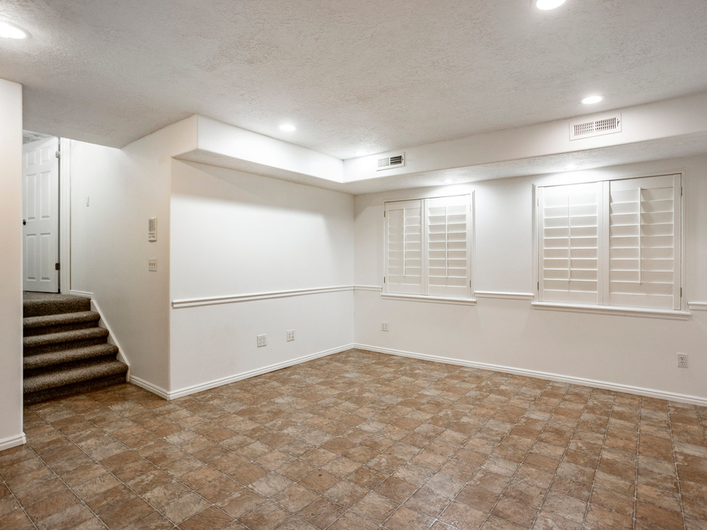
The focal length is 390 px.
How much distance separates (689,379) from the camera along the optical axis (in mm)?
3484

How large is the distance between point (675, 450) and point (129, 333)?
16.3ft

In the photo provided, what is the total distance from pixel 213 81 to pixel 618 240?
395 cm

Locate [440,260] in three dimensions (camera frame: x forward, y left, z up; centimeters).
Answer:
(503, -114, 6)

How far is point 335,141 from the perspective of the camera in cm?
425

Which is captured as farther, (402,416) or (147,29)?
(402,416)

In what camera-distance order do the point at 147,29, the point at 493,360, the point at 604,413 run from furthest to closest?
the point at 493,360
the point at 604,413
the point at 147,29

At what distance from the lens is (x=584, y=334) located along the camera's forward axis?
4.00 m

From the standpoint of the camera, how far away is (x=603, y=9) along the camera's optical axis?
1.92m

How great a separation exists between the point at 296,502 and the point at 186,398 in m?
2.06

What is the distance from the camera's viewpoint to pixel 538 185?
428 centimetres

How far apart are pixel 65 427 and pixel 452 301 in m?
3.99

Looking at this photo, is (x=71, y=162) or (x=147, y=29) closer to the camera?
(x=147, y=29)

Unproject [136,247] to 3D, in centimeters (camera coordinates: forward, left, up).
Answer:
(413, 224, 19)

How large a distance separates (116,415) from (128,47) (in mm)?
2835

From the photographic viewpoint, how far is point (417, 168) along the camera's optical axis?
14.3 feet

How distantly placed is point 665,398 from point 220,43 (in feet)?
15.5

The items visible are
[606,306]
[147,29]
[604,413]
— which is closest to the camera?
[147,29]

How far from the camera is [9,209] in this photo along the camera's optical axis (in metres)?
2.84

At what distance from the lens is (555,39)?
220cm

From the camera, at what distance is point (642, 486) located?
7.23ft

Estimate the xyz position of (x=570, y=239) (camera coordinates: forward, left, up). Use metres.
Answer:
(4.09, -2.34, 0.28)
